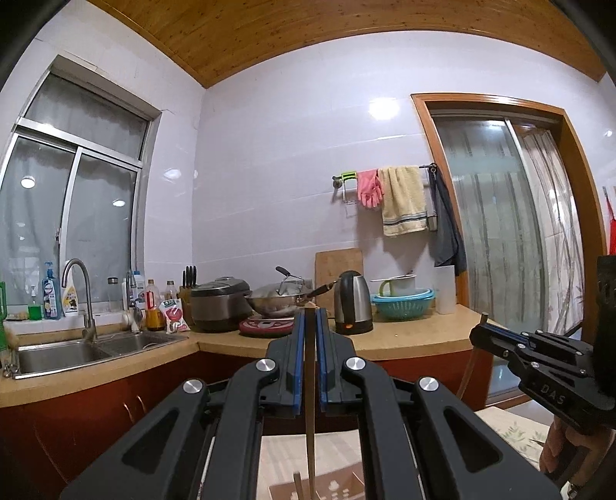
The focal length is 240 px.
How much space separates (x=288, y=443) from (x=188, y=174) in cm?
183.5

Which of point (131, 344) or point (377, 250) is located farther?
point (377, 250)

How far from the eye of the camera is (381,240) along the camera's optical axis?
1198 millimetres

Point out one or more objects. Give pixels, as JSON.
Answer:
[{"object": "thin wooden chopstick", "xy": [310, 388]}]

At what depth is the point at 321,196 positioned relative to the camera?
4.303 feet

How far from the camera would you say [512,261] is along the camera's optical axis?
3.738 ft

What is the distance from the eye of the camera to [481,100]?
1002mm

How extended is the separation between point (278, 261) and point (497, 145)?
1762 mm

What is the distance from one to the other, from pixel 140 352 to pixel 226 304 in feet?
1.509

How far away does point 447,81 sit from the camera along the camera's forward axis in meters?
1.081

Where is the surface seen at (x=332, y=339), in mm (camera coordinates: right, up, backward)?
(10, -34, -96)

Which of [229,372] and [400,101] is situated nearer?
[229,372]

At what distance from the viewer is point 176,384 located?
0.687 m

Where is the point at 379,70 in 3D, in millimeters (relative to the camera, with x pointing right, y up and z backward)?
(496, 1345, -1231)

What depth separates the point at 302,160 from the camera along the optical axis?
1.361m

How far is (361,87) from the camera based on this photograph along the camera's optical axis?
126.7cm

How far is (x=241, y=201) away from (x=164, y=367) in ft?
3.689

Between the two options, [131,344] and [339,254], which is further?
[339,254]
